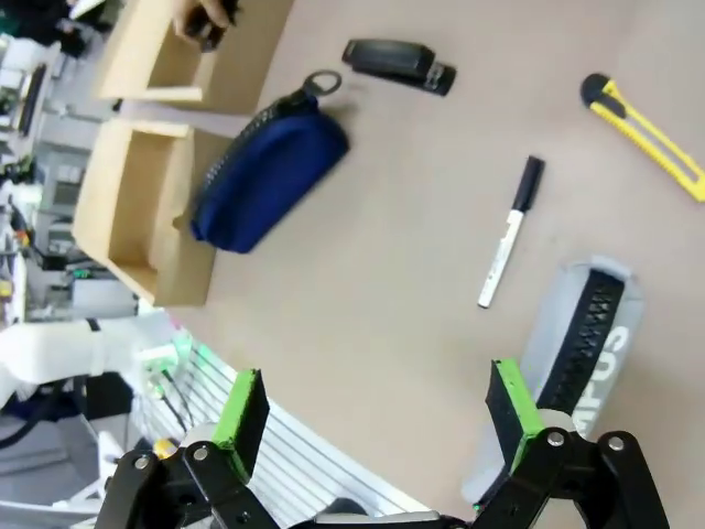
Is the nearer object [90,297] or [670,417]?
[670,417]

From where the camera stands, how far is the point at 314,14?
456mm

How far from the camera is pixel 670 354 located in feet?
0.822

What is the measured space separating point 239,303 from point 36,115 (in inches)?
74.12

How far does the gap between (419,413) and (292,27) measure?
50.8 centimetres

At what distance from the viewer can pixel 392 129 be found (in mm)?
394

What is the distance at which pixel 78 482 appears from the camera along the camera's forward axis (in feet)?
9.258

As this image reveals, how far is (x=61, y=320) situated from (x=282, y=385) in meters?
2.444

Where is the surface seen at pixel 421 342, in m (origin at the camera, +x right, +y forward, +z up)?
(0.066, 0.376, -0.066)

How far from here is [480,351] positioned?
1.130 feet

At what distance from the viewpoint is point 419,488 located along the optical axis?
0.373 m

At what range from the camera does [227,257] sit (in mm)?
527

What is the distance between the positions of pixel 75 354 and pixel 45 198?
5.019 ft

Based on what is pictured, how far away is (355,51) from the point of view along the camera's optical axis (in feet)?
1.220

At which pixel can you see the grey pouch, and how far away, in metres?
[574,352], 0.223 metres

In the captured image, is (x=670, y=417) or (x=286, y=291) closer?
(x=670, y=417)

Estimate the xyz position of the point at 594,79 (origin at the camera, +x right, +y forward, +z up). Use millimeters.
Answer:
(210, 276, 168)

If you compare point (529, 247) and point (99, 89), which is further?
point (99, 89)
